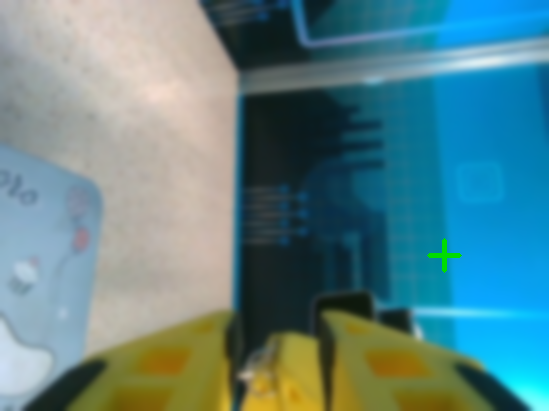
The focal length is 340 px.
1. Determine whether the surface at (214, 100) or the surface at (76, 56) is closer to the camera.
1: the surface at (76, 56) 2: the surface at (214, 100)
1
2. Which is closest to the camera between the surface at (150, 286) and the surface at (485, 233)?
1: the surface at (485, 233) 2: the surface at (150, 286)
2
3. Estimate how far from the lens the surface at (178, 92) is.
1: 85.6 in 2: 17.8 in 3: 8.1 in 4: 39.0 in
2
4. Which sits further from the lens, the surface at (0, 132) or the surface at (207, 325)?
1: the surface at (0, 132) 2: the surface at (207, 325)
1
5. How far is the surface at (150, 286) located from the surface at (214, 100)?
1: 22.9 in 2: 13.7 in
2
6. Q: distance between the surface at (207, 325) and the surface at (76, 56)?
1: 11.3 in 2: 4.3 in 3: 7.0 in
1
